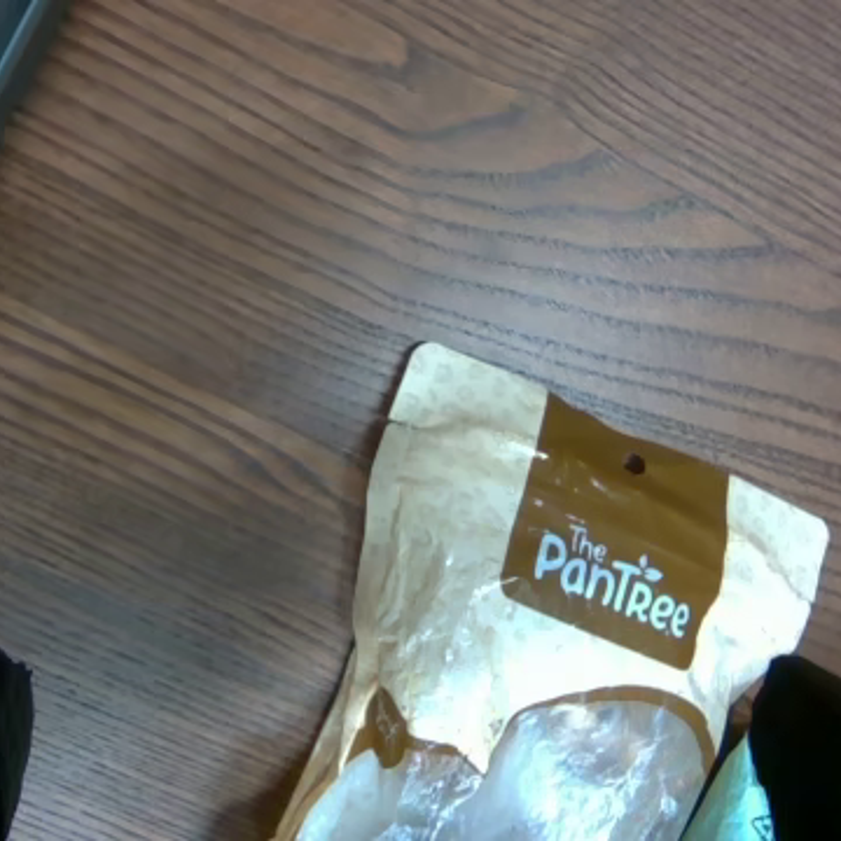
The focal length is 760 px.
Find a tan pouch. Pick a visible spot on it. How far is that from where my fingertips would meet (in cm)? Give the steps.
Where the fingertips would meet: pixel (372, 691), depth ≈ 9.5 cm
Tan pouch: pixel (589, 573), depth ≈ 21.6 cm
Ahead = object depth − fingertip depth = 21.6 − 9.5 = 12.1 cm
Right of the fingertips ≈ 6.1 cm
Down from the fingertips ≈ 0.9 cm
Straight-line distance = √(ahead² + right² + down²) = √(12.1² + 6.1² + 0.9²) = 13.6 cm
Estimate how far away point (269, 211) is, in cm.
22.8
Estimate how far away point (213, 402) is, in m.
0.231
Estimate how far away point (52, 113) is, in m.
0.220
